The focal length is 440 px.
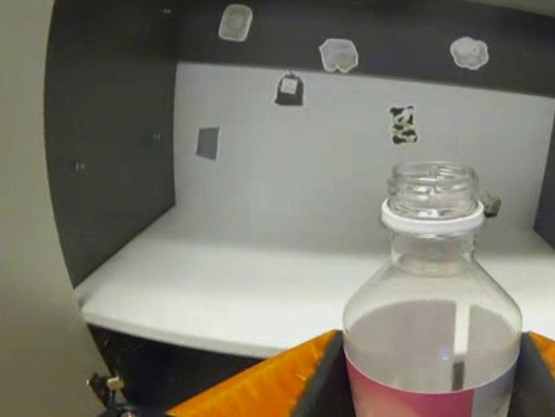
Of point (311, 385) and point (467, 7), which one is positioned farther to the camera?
point (467, 7)

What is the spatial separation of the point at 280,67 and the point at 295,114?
0.065m

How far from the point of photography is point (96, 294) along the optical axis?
336mm

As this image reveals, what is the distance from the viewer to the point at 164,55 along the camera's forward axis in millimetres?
464

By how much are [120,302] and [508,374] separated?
0.296m

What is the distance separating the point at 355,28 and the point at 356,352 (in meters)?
0.432

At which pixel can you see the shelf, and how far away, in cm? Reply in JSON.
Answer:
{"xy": [332, 292], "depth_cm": 35.9}

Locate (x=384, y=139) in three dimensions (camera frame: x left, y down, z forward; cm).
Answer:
(-12.5, -9.2, 48.4)

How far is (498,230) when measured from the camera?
478mm

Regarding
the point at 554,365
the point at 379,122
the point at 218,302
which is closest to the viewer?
the point at 554,365

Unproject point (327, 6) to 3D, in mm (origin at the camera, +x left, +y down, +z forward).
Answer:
(-43, -262, 442)

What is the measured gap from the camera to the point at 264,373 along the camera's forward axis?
122mm

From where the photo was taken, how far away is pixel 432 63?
440mm

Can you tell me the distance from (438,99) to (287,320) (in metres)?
0.329

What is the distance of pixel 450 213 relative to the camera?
10.2 cm

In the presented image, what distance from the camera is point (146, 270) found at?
38.7 centimetres

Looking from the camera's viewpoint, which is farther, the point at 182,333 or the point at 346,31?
the point at 346,31

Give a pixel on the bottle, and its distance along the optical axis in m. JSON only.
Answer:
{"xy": [434, 360], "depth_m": 0.106}

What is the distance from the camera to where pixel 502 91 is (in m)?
0.432
